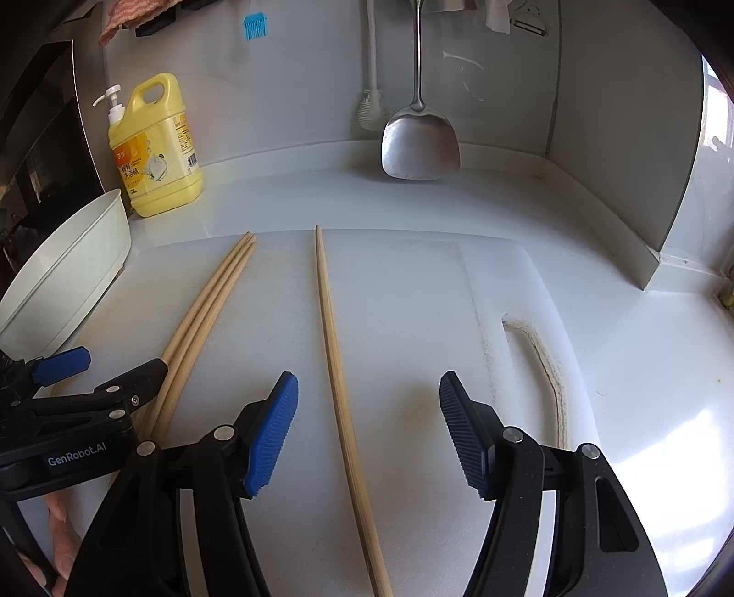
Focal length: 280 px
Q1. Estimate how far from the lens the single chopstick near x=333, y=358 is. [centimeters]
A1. Roughly 13.8 cm.

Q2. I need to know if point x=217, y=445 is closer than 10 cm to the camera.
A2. Yep

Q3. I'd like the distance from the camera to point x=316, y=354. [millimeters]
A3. Maybe 142 mm.

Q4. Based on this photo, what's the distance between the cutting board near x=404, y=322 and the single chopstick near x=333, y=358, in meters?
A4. About 0.044 m.

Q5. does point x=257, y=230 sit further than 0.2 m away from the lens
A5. Yep

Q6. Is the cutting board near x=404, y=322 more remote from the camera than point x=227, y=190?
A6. Nope

